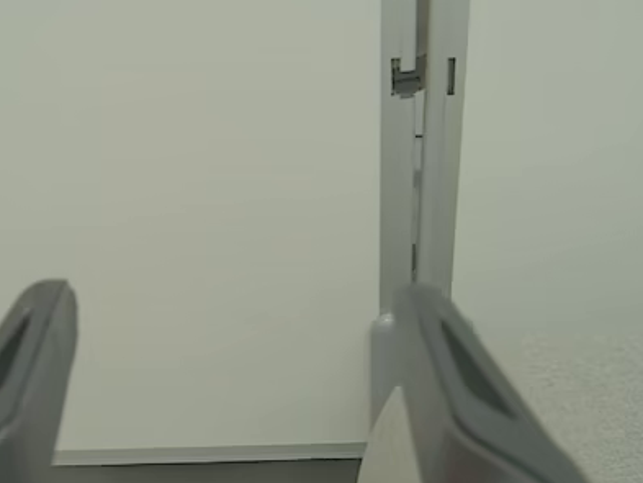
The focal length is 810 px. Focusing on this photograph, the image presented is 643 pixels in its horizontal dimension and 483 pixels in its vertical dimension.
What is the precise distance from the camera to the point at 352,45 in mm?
759

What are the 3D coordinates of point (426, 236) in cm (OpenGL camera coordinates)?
(10.2, 0.4, -82.8)

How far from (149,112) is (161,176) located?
65 mm

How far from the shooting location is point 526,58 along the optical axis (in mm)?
774

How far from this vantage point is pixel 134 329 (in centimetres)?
83.8

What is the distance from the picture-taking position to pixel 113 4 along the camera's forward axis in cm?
72.5

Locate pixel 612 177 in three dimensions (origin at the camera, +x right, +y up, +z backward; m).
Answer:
(0.277, 0.061, -0.818)

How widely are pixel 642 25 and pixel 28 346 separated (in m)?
0.779

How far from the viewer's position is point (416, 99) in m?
0.784

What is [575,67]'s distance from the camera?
30.71 inches

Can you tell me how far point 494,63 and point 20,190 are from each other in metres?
0.475

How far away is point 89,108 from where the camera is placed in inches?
29.74

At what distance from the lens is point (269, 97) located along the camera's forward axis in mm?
769

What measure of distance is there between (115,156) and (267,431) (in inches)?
13.72

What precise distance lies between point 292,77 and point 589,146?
292mm

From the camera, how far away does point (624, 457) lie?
16.73 inches

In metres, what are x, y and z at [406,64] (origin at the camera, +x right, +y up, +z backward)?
(0.078, 0.166, -0.771)
